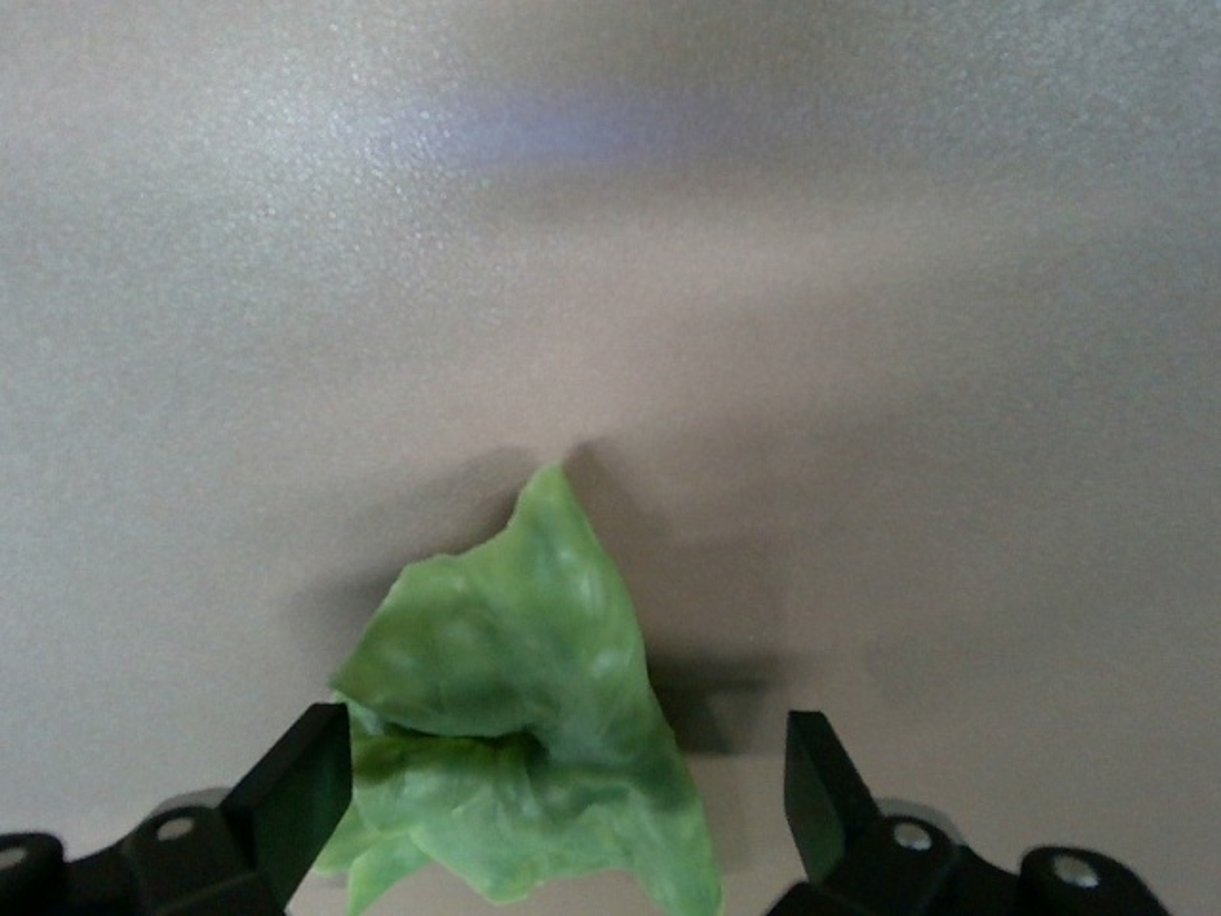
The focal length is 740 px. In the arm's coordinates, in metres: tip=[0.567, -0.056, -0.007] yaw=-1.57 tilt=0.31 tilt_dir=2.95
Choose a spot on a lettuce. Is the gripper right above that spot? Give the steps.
Lettuce: pixel (517, 745)
Spot straight below the gripper: (570, 745)
Offset right in the picture ≈ -0.009 m
Offset up in the picture ≈ 0.012 m
Picture right, in the arm's axes = (cos(yaw), sin(yaw)) = (cos(-1.57), sin(-1.57)) = (0.001, -1.000)
Picture up, in the arm's axes = (-sin(yaw), cos(yaw)) = (1.000, 0.001)
Move = offset right × picture right + offset up × picture up = -0.009 × (0.001, -1.000) + 0.012 × (1.000, 0.001) = (0.012, 0.009) m
Target = tip + move = (0.567, -0.056) + (0.012, 0.009) = (0.579, -0.047) m
Distance to move = √(0.012² + 0.009²) = 0.015 m
Lined up (within 0.02 m)? 0.015 < 0.02, so yes
